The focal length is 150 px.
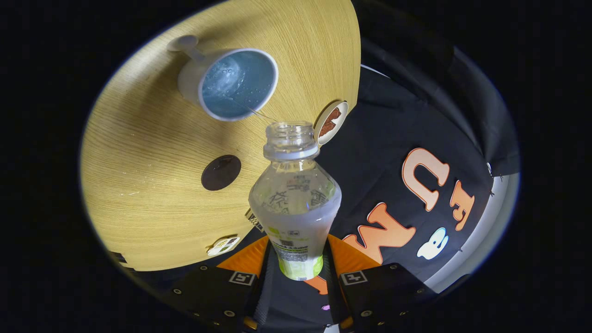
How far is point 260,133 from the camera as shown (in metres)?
0.35

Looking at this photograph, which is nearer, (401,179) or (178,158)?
(178,158)

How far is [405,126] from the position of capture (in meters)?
0.67

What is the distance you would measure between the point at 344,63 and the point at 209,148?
469mm

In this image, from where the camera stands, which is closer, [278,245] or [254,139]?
[278,245]

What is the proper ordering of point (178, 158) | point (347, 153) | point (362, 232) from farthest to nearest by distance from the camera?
point (347, 153)
point (362, 232)
point (178, 158)

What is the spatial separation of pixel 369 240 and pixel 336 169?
422 millimetres

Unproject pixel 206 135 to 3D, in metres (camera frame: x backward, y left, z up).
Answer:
(-0.220, 0.164, 0.073)

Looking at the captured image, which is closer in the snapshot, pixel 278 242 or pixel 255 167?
pixel 278 242

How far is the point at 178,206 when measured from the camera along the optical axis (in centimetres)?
25.8

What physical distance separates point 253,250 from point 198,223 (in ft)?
1.31

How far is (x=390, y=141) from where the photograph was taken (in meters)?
0.67

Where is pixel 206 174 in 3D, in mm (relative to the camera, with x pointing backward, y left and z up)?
(-285, 202, -5)

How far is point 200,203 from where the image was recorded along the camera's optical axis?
0.33 meters

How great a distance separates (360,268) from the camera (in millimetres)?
76

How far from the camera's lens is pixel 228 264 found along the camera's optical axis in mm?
81

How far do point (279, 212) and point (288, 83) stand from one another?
316 mm

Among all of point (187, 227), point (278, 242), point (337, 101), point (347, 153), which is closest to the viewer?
point (278, 242)

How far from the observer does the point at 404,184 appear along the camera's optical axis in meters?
0.61

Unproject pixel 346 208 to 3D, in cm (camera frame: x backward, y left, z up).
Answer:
(-63.9, -20.4, -18.4)

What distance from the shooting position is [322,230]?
0.09m

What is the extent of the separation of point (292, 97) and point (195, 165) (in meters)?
0.28

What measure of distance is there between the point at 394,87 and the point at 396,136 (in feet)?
1.51
